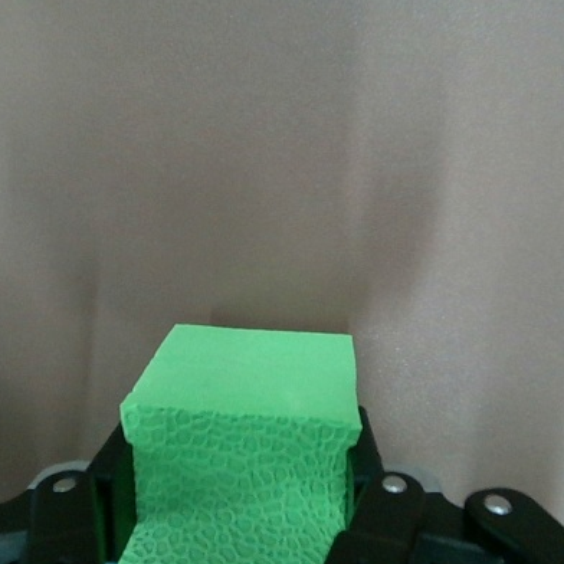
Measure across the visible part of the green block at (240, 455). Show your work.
True size ≈ 5.1 cm
Edge pixels: (134, 454), (345, 456)
Apparent size = √((345 - 134)² + (456 - 454)²) = 211 px
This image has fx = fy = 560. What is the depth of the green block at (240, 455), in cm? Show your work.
Distance = focal length · true size / apparent size = 560 · 5.1 / 211 = 13.5 cm
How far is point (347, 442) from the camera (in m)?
0.133
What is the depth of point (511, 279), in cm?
18.6
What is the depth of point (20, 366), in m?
0.206
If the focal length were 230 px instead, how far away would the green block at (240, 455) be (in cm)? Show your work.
Distance = focal length · true size / apparent size = 230 · 5.1 / 211 = 5.6 cm
